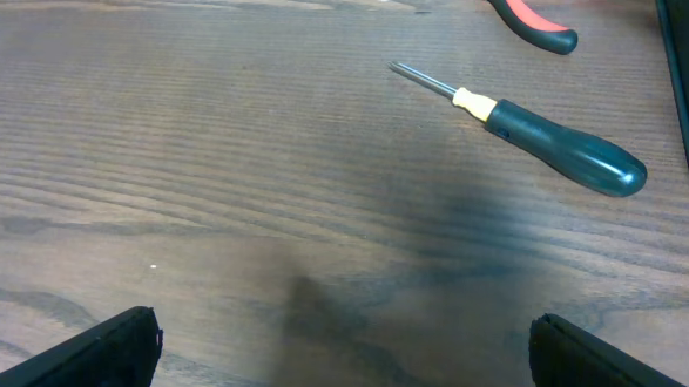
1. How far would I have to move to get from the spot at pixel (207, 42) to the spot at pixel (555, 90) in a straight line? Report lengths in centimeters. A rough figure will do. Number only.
24
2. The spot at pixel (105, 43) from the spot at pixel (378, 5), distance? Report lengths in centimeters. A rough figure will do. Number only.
21
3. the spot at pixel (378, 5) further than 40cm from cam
No
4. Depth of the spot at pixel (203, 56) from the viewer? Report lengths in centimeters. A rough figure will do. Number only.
27
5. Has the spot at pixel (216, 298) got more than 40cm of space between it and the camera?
No
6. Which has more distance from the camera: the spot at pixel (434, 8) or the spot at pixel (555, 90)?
spot at pixel (434, 8)
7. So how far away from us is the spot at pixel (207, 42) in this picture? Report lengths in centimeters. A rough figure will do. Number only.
28
